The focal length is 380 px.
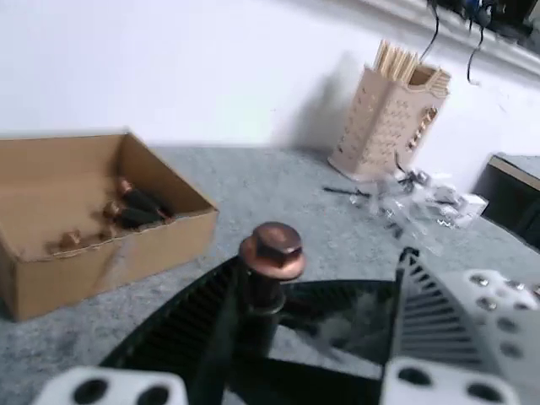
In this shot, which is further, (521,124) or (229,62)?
(521,124)

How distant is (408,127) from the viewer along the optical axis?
67.4cm

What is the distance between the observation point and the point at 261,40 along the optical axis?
1.675 feet

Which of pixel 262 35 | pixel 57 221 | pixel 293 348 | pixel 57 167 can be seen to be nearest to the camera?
pixel 293 348

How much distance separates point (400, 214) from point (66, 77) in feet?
1.468

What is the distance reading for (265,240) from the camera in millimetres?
108

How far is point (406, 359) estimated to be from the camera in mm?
77

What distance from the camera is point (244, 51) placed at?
19.86 inches

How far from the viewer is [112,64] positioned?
41.9cm

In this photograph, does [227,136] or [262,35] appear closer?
[262,35]

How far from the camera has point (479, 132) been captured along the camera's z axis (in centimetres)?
108.6

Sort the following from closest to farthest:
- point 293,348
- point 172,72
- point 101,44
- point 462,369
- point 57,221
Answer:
point 462,369, point 293,348, point 57,221, point 101,44, point 172,72

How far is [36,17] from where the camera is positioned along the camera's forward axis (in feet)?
1.172

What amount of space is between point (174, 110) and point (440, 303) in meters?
0.454

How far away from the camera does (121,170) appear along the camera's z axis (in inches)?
15.51

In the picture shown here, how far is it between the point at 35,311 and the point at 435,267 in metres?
0.398

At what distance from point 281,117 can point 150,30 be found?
0.244m

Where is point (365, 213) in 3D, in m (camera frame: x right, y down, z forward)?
(0.128, 0.014, 0.511)

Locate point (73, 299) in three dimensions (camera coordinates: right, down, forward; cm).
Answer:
(-12.8, 6.3, 24.8)

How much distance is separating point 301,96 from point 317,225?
25.8 centimetres

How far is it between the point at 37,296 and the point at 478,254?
0.506 meters

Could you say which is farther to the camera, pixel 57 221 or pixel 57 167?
pixel 57 167

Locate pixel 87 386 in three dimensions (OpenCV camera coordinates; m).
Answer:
(-0.034, 0.034, 0.071)
